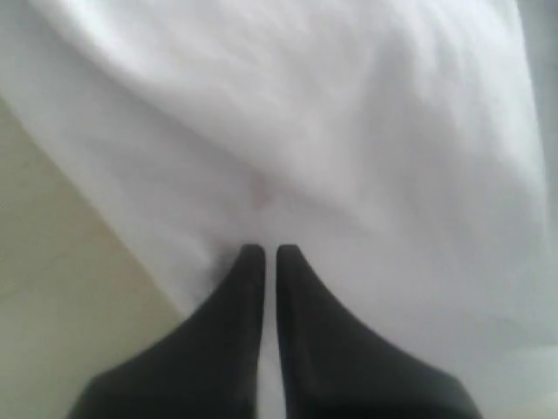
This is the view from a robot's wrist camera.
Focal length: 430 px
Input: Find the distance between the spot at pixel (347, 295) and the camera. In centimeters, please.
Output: 16.2 cm.
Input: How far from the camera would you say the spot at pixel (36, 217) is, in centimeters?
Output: 10.8 cm.
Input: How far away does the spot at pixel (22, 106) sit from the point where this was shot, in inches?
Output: 4.1 in.
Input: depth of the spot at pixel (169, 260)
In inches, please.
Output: 5.0 in.
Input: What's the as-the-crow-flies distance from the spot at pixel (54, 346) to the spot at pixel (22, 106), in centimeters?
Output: 6.3 cm.
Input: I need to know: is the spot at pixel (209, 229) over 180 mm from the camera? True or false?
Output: False.
